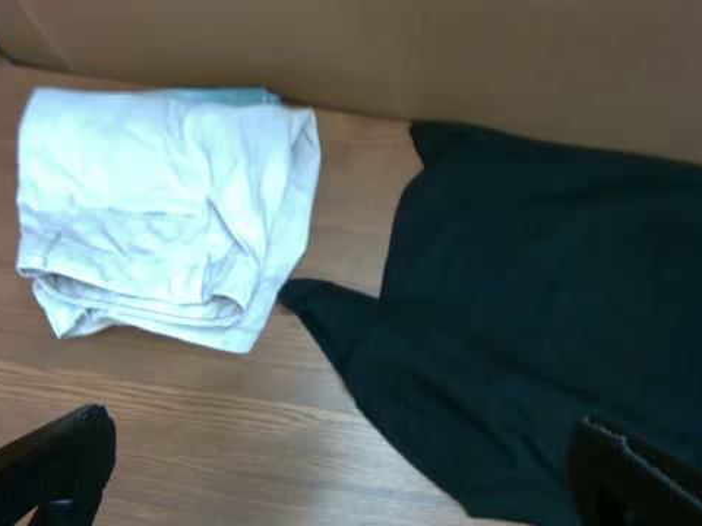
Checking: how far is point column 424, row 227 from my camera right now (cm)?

58.7 cm

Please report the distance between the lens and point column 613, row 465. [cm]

8.0 cm

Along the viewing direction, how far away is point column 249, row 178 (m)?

0.474 m

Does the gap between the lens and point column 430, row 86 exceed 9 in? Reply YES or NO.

YES

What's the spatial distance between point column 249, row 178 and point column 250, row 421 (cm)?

25.2 cm

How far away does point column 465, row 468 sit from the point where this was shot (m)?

0.497 m

